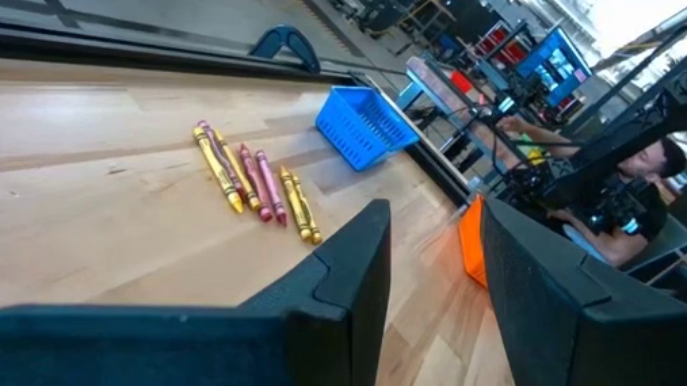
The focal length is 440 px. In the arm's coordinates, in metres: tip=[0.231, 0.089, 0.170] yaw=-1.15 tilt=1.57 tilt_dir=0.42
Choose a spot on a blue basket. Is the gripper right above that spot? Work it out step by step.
Blue basket: at (361, 123)
Spot straight below the gripper: below the picture
Offset right in the picture: about 0.024 m
Offset up in the picture: about 0.426 m
Picture right, in the arm's axes = (cos(yaw), sin(yaw)) = (cos(-1.15), sin(-1.15)) = (0.408, -0.913)
Picture up, in the arm's axes = (-sin(yaw), cos(yaw)) = (0.913, 0.408)
Move = offset right * picture right + offset up * picture up = 0.024 * (0.408, -0.913) + 0.426 * (0.913, 0.408) = (0.399, 0.152) m
New position = tip + move = (0.231, 0.089) + (0.399, 0.152) = (0.630, 0.241) m
Distance to move = sqrt(0.399^2 + 0.152^2) = 0.427 m
Lined up (within 0.02 m)? 0.427 >= 0.02, so no
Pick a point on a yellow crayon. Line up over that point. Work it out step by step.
Yellow crayon: at (201, 136)
Spot straight below the gripper: below the picture
Offset right in the picture: about -0.094 m
Offset up in the picture: about 0.261 m
Picture right, in the arm's axes = (cos(yaw), sin(yaw)) = (cos(-1.15), sin(-1.15)) = (0.408, -0.913)
Picture up, in the arm's axes = (-sin(yaw), cos(yaw)) = (0.913, 0.408)
Move = offset right * picture right + offset up * picture up = -0.094 * (0.408, -0.913) + 0.261 * (0.913, 0.408) = (0.200, 0.192) m
New position = tip + move = (0.231, 0.089) + (0.200, 0.192) = (0.431, 0.281) m
Distance to move = sqrt(0.200^2 + 0.192^2) = 0.277 m
Lined up to begin with (within 0.02 m)? 0.277 >= 0.02, so no
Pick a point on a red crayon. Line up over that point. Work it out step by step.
Red crayon: at (252, 171)
Spot straight below the gripper: below the picture
Offset right in the picture: about -0.042 m
Offset up in the picture: about 0.266 m
Picture right, in the arm's axes = (cos(yaw), sin(yaw)) = (cos(-1.15), sin(-1.15)) = (0.408, -0.913)
Picture up, in the arm's axes = (-sin(yaw), cos(yaw)) = (0.913, 0.408)
Move = offset right * picture right + offset up * picture up = -0.042 * (0.408, -0.913) + 0.266 * (0.913, 0.408) = (0.226, 0.147) m
New position = tip + move = (0.231, 0.089) + (0.226, 0.147) = (0.457, 0.236) m
Distance to move = sqrt(0.226^2 + 0.147^2) = 0.270 m
Lined up to begin with (within 0.02 m)? 0.270 >= 0.02, so no
